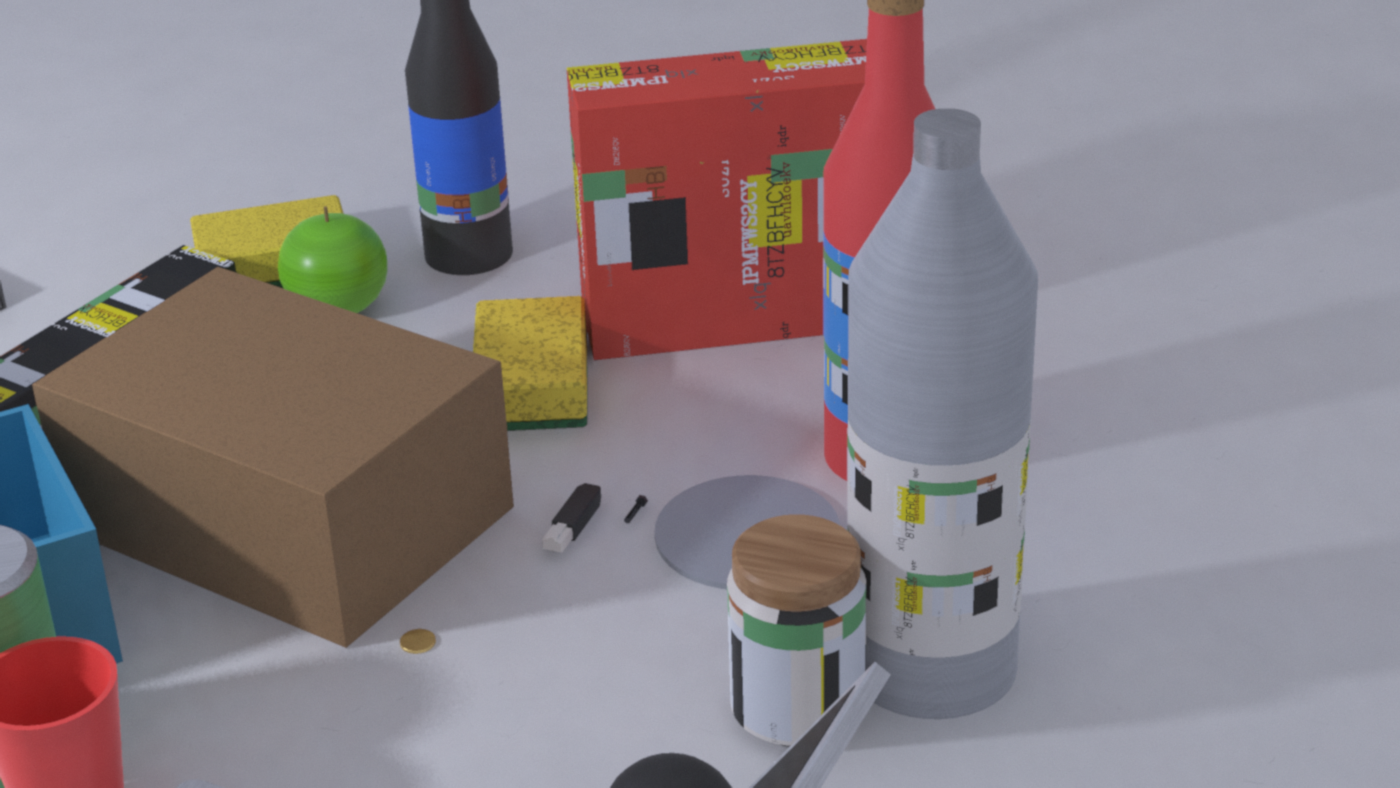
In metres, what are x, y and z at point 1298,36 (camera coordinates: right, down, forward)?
(0.469, -0.280, 1.867)

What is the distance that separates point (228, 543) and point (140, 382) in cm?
10.5

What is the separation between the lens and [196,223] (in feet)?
5.243

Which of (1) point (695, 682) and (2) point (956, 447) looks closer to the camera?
(2) point (956, 447)

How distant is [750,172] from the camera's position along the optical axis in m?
1.441

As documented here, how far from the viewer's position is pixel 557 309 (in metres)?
1.487

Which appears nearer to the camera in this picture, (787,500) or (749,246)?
(787,500)

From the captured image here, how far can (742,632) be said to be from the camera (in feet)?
3.789

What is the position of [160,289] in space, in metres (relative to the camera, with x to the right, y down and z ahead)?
(-0.341, -0.066, 1.505)

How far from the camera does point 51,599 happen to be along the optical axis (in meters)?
1.218

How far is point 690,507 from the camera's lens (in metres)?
1.352

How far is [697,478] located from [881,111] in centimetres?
25.3

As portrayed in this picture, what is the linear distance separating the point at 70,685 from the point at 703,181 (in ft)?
1.648

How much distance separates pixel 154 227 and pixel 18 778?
63.5 cm

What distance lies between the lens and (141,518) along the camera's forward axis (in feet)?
4.293

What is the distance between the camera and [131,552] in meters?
1.331

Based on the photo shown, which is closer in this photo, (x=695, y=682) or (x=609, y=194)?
(x=695, y=682)
